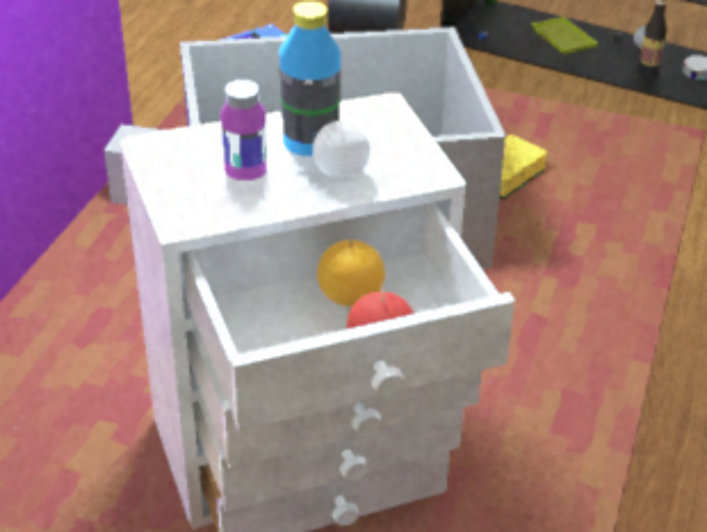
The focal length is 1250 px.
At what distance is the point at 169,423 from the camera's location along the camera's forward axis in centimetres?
137.3

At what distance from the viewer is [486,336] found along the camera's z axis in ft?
3.69

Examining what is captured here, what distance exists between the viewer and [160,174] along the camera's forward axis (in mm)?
1226

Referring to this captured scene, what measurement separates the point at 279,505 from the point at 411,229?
1.071 feet

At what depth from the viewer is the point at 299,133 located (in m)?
1.24

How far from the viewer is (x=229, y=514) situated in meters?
1.30

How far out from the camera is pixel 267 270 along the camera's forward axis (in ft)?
4.04

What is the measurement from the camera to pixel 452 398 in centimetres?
123.2

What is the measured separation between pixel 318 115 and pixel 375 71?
0.66m

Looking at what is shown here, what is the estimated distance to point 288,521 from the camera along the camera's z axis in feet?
4.41

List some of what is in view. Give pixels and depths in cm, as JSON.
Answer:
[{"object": "ball", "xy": [343, 149], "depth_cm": 118.5}, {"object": "bottle", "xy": [309, 78], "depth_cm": 120.0}]

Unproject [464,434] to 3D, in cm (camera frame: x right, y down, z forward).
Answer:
(13.4, 20.4, 150.1)

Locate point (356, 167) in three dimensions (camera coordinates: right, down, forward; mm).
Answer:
(4, -94, 1197)
